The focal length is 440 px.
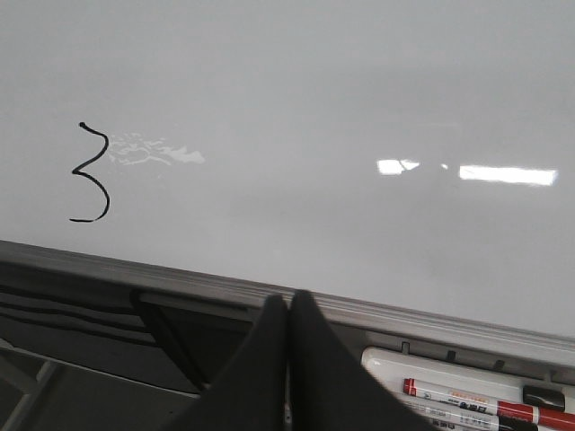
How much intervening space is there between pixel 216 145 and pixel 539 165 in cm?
20.7

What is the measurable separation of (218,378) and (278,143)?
0.768 feet

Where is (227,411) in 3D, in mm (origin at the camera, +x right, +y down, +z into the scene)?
(-9, 31, 66)

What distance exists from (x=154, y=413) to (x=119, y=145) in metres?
0.978

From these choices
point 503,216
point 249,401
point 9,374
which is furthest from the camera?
point 9,374

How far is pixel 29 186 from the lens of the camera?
383 millimetres

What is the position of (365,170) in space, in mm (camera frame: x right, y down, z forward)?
(48, -24, 287)

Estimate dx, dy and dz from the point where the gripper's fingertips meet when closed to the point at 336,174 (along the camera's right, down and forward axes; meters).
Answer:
(0.030, -0.053, 0.176)

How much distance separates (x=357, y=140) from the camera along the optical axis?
28.4 cm

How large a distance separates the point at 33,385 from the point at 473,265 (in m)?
1.225

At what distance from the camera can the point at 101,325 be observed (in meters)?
0.556

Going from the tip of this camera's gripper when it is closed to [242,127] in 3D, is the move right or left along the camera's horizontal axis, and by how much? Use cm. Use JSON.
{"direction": "left", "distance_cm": 3.5}

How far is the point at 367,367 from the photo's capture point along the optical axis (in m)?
0.428

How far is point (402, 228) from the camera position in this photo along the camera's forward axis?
0.951 feet

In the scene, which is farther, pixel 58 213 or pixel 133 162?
pixel 58 213

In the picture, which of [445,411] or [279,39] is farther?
[445,411]

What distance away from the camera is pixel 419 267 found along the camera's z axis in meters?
0.293

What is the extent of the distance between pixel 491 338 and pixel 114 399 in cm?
113.0

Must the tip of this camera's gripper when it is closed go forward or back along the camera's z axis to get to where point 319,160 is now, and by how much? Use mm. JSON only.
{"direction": "forward", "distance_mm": 177}

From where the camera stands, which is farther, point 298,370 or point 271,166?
point 271,166

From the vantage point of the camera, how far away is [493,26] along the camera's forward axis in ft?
0.804

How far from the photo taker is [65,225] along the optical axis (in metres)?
0.378

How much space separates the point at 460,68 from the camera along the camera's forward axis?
25.5 centimetres

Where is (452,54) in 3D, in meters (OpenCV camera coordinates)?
(0.093, -0.087, 0.255)

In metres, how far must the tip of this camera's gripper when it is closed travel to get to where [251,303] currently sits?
0.217

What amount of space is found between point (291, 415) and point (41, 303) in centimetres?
55.6

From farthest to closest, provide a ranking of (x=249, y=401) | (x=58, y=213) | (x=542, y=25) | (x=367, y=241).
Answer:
(x=58, y=213)
(x=367, y=241)
(x=542, y=25)
(x=249, y=401)
